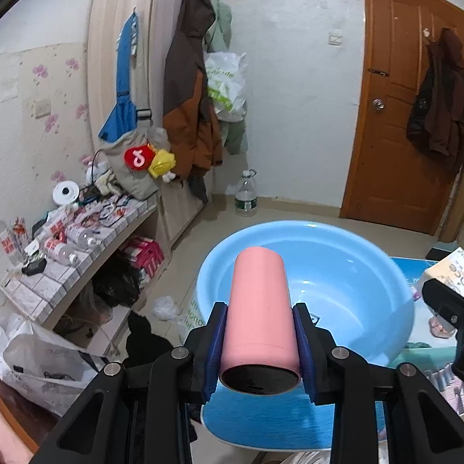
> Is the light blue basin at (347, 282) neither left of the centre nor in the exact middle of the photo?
yes
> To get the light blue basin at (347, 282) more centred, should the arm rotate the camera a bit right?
yes
